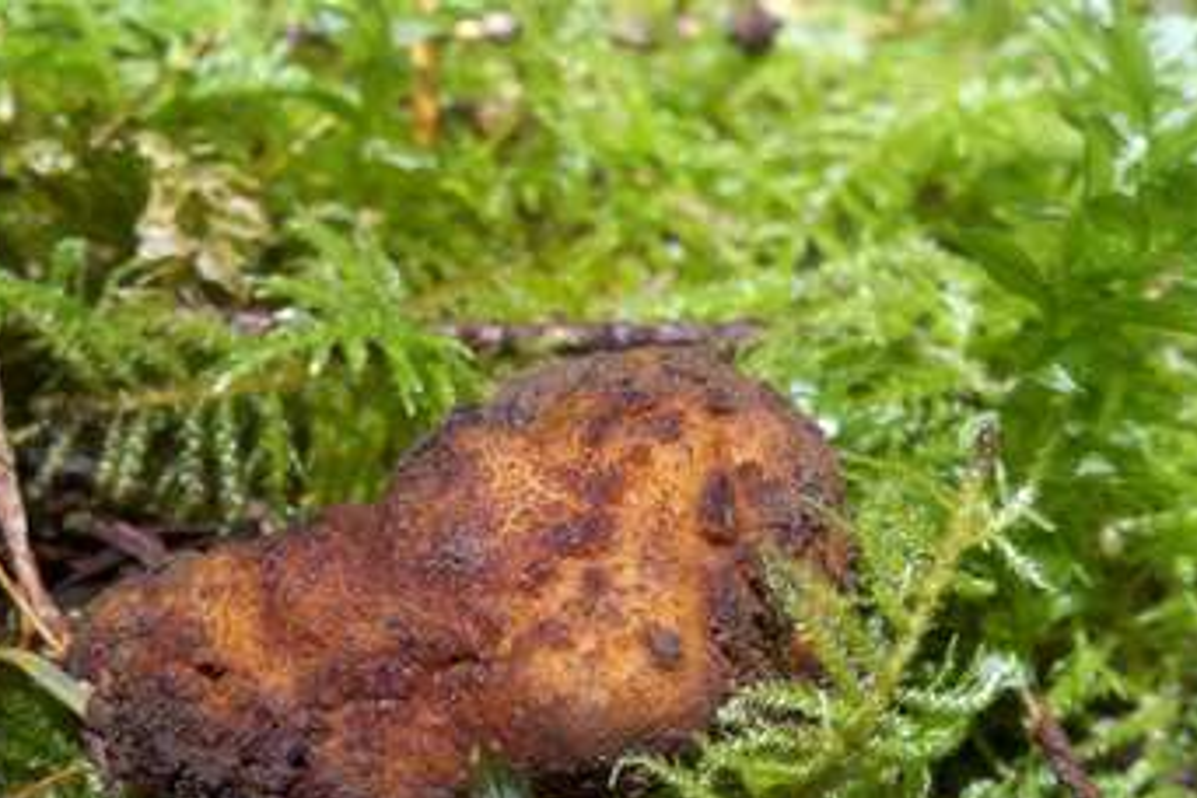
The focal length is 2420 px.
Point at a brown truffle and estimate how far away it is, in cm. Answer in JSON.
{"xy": [474, 603], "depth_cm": 13.7}
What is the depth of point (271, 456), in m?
0.171
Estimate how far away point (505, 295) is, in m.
0.179
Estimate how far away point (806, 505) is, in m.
0.141
